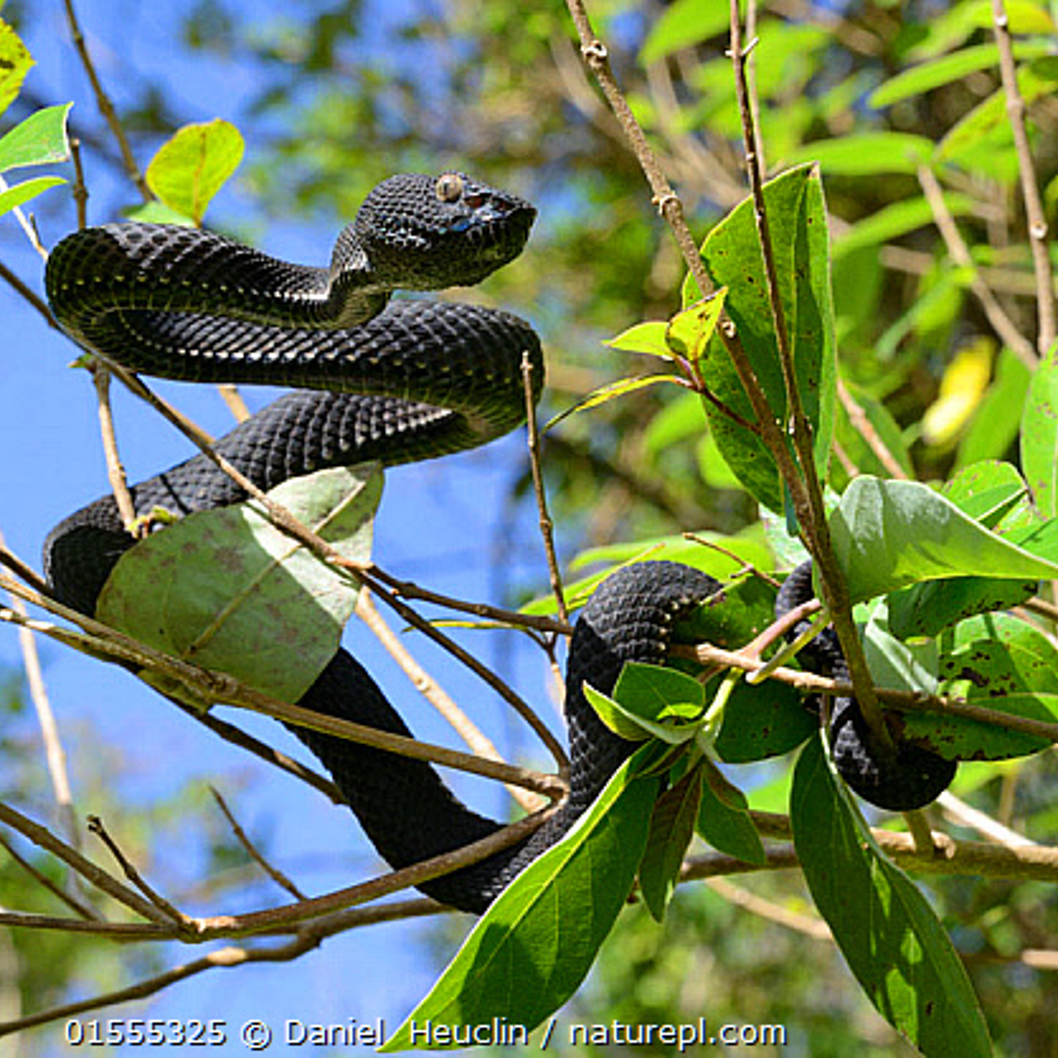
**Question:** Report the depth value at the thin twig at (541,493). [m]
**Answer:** 0.474 m

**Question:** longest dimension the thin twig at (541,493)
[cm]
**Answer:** 6.4 cm

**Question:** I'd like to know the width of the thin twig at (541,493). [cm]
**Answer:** 0.2 cm

